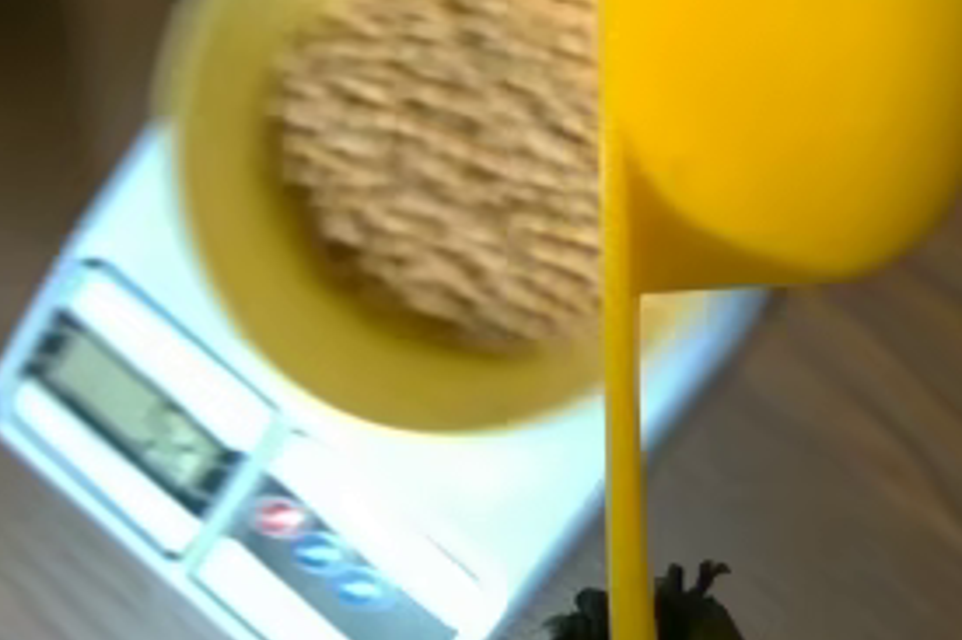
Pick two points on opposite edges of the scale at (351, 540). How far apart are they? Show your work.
Real size ≈ 15.4 cm
Opposite edges: (46, 281), (521, 597)
Size in pixels = √((521 − 46)² + (597 − 281)²) = 571 px
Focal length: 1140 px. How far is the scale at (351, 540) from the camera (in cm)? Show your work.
Depth = focal length × real size ÷ size in pixels = 1140 × 15.4 ÷ 571 = 30.7 cm
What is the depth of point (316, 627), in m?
0.300
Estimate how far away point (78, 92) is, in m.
0.325
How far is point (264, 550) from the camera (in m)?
0.301
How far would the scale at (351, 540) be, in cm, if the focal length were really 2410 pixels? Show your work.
Depth = focal length × real size ÷ size in pixels = 2410 × 15.4 ÷ 571 = 65.0 cm
